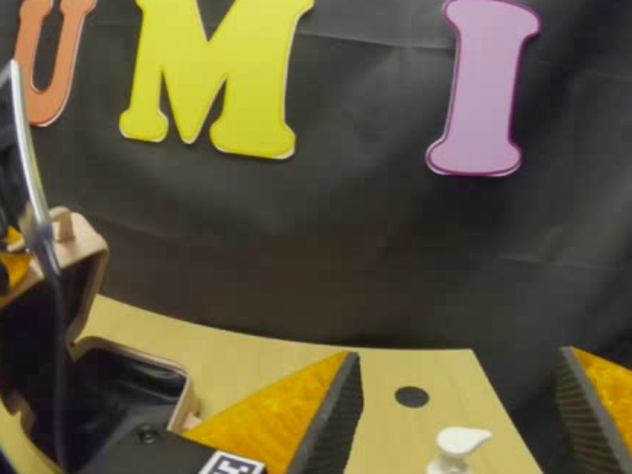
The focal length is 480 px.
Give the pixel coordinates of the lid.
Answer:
(73, 247)

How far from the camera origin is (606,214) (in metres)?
0.814

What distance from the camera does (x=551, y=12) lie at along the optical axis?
0.682 metres

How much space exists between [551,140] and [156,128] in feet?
2.346

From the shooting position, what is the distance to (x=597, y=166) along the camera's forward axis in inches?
31.18

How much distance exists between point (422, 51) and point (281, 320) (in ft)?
2.002

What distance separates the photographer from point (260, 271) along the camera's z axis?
2.877ft

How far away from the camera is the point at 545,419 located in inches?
38.84

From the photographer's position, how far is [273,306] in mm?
901

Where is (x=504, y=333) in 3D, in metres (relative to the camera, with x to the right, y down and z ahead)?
(0.373, 0.231, 0.905)

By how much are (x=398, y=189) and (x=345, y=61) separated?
26.4cm

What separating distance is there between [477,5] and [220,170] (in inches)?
21.59

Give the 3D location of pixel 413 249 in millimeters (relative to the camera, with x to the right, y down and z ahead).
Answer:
(174, 25, 849)

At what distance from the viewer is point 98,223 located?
2.889 ft

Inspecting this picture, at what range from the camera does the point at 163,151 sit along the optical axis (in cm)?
81.6
